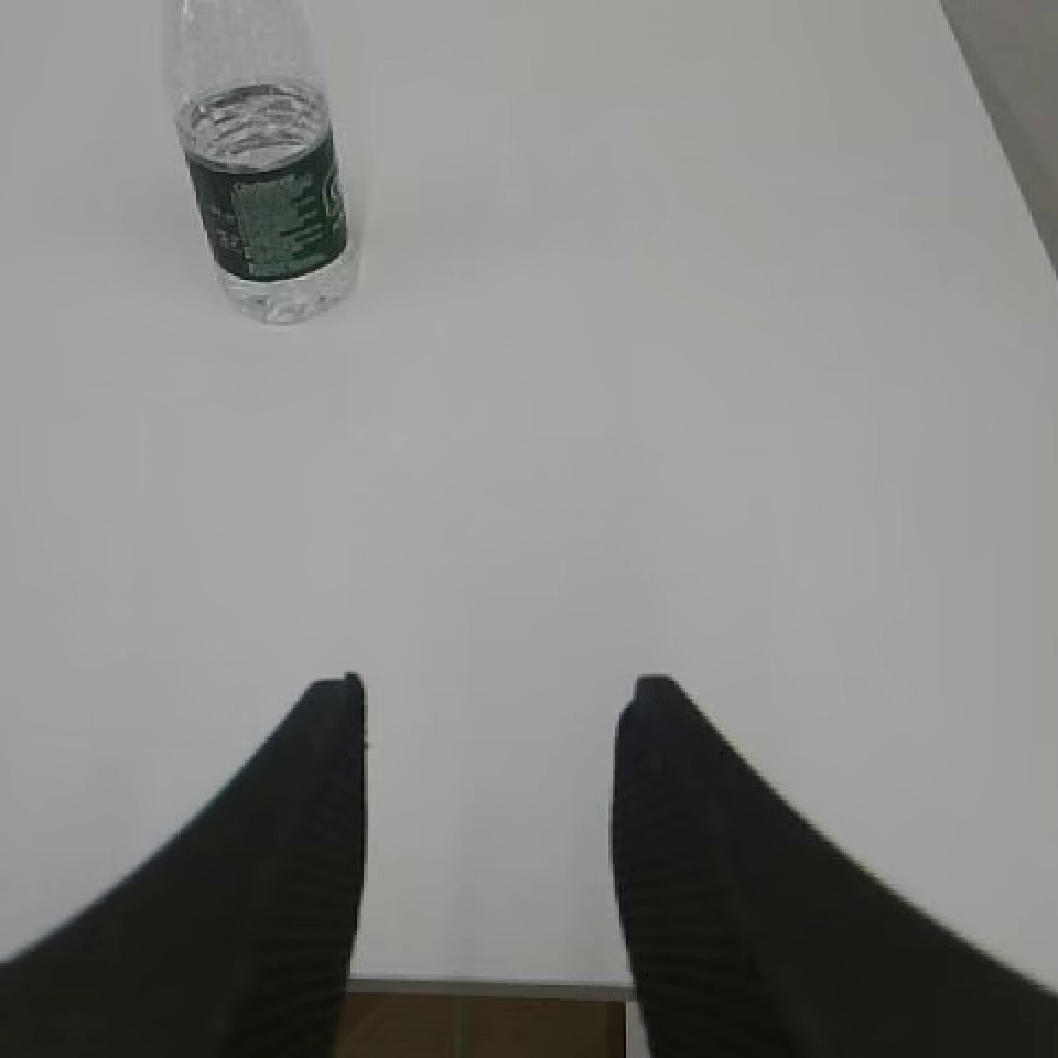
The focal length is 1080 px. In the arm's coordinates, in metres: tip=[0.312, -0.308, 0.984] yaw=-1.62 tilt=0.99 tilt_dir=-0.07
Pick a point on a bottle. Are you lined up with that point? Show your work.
Bottle: pixel (263, 175)
Where the gripper would land, going straight down: (440, 997)
Gap right in the image ≈ -0.072 m
Gap up in the image ≈ 0.280 m
Image right, in the arm's axes = (cos(yaw), sin(yaw)) = (cos(-1.62), sin(-1.62)) = (-0.049, -0.999)
Image up, in the arm's axes = (-sin(yaw), cos(yaw)) = (0.999, -0.049)
Move = gap right × image right + gap up × image up = -0.072 × (-0.049, -0.999) + 0.280 × (0.999, -0.049) = (0.283, 0.058) m
Goal = tip + move = (0.312, -0.308) + (0.283, 0.058) = (0.595, -0.250) m
Distance to move = √(0.283² + 0.058²) = 0.289 m
Lined up (within 0.02 m)? 0.289 ≥ 0.02, so no
